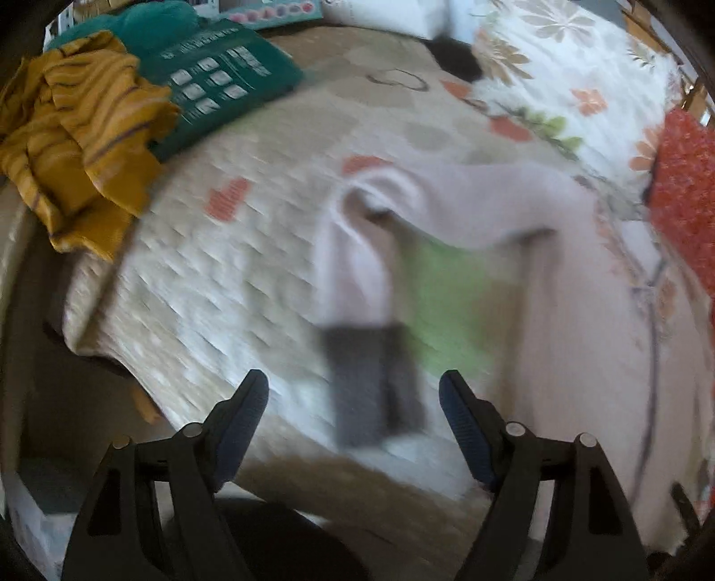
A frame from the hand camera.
The surface at <223, 141> sits 22.7 centimetres from the camera.
The estimated depth of the surface at <330, 471> from the camera is 14.1 centimetres.
The range from the camera to the surface at <197, 88> is 20.9 centimetres.
